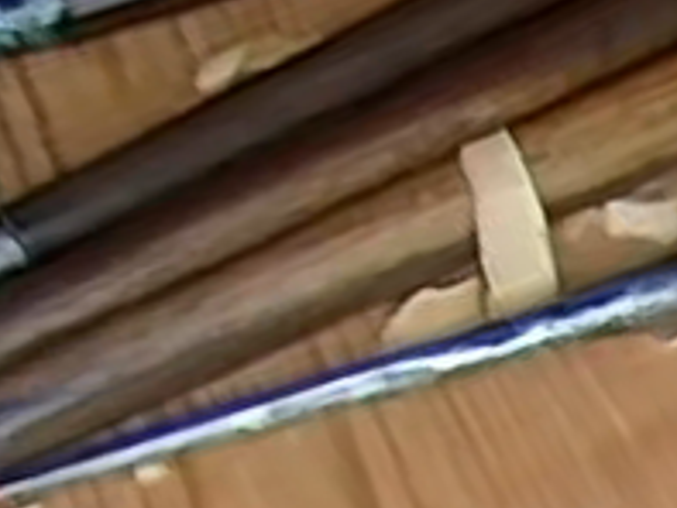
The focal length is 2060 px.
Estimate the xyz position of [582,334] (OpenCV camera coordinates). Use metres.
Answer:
(0.036, 0.012, 0.307)

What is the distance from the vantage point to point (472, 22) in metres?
0.34

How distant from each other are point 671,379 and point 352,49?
0.08m

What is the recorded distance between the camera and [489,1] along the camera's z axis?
13.54 inches

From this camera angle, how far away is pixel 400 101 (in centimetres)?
33.1

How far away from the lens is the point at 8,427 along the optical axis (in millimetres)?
306

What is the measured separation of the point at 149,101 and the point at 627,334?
102 mm

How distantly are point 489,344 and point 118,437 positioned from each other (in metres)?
0.06

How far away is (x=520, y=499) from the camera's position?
29.6cm

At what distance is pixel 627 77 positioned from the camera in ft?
1.07

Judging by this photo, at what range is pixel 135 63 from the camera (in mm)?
369

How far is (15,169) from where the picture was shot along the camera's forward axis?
36.0 cm

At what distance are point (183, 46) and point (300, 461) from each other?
0.09 metres

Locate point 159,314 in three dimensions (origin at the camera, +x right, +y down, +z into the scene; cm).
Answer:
(-2.7, 0.9, 31.0)

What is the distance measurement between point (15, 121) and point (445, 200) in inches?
3.51

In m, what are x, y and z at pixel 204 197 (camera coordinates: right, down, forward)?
(-0.021, -0.009, 0.327)

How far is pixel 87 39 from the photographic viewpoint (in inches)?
14.56
